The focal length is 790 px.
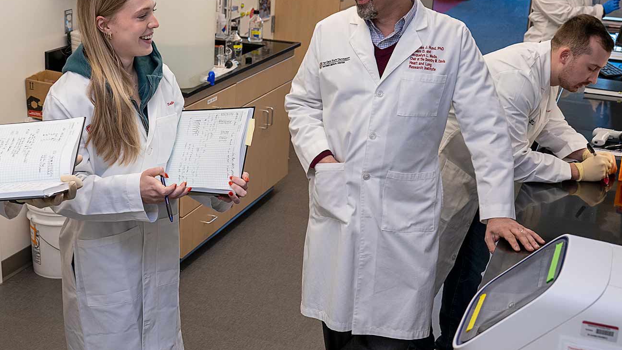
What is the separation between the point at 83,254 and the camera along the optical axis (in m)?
1.98

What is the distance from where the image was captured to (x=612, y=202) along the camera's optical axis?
2486 mm

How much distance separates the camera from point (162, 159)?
78.1 inches

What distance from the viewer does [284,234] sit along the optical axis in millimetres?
4267

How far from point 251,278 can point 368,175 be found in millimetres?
1600

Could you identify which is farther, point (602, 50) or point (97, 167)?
point (602, 50)

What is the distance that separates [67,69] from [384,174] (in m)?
0.92

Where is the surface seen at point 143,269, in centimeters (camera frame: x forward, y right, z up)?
(205, -44, -25)

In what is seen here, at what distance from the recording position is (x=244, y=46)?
4528 millimetres

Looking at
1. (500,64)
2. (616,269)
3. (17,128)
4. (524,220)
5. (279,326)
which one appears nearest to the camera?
(616,269)

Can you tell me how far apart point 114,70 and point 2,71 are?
1533mm

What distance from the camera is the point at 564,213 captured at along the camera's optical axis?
232 cm

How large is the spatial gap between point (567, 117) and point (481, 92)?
61.3 inches

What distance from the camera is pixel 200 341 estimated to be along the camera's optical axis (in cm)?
315

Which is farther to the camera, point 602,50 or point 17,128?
point 602,50

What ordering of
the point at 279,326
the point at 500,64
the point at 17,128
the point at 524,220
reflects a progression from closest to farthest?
the point at 17,128 → the point at 524,220 → the point at 500,64 → the point at 279,326

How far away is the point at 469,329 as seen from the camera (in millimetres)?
1433

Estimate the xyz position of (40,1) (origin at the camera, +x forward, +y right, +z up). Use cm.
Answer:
(343, -121, 78)

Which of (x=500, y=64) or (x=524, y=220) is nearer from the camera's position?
(x=524, y=220)

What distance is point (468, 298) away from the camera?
2.98 meters

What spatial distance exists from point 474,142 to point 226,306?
5.15ft

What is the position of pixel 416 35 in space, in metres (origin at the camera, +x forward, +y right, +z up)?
(2.27, 0.30, 0.40)

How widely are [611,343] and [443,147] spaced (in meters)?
1.55
